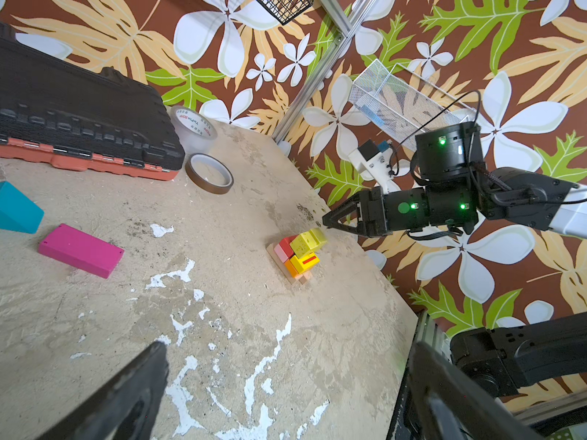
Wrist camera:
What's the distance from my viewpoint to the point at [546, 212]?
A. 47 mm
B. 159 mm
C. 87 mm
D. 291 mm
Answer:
D.
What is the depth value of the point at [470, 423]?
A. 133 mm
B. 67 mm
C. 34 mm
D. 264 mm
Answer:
B.
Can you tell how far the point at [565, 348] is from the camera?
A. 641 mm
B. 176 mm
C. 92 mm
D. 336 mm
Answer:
D.
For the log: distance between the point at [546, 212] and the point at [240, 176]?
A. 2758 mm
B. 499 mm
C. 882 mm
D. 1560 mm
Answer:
B.
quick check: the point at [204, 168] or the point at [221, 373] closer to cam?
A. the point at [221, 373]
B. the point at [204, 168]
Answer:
A.
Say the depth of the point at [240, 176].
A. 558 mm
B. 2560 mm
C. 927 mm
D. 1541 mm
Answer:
A.
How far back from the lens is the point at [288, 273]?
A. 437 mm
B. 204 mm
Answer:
A.
